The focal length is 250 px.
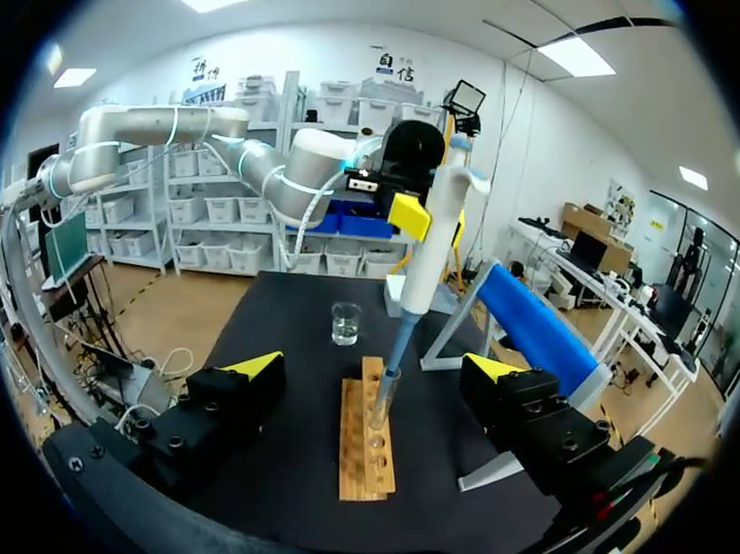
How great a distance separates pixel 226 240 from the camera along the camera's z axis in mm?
2048

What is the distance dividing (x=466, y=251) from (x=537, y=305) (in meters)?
2.542

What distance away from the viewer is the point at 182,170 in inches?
62.56

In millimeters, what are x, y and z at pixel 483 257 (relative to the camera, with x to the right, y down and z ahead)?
(1335, -224, 2707)

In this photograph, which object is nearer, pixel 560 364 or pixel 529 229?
pixel 560 364

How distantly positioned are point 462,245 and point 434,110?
1.525 meters

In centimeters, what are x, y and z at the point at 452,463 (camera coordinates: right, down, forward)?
(13.5, 31.2, 31.0)

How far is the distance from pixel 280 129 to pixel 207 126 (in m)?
1.310

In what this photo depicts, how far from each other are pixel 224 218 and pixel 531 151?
10.669 feet

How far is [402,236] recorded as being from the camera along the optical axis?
2.033 meters

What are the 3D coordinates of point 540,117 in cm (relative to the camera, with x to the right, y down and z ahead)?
(198.2, -184.0, 191.5)

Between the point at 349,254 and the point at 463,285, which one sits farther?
the point at 463,285

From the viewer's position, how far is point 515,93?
1.791 metres

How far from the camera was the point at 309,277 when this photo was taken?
0.823 metres

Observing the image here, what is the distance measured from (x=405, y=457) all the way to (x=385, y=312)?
0.418 meters

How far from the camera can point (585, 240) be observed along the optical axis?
148.6 cm

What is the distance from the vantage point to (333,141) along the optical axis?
13.98 inches

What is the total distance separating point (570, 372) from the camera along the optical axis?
19.7cm

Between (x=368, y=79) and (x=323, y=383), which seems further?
(x=368, y=79)

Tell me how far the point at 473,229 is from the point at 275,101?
2.378 m

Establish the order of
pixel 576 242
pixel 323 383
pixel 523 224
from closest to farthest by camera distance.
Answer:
pixel 323 383
pixel 576 242
pixel 523 224

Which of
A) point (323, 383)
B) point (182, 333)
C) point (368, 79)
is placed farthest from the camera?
point (368, 79)

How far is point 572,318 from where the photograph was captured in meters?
2.147
